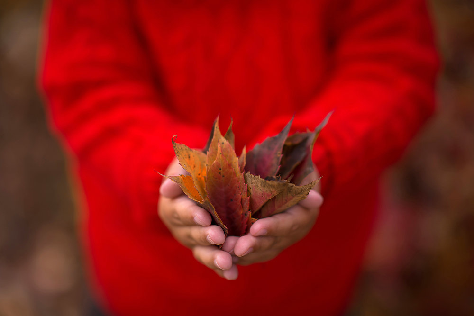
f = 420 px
[request] 0.06 m wide hole, the bunch of leaves at pixel <247, 176> pass or not
[reply] no
[request] Any idea how wide the dried leaf at pixel <227, 189> is?
[reply] 0.034 m
[request] How long is the dried leaf at pixel <227, 189> in actual size?
[reply] 0.087 m
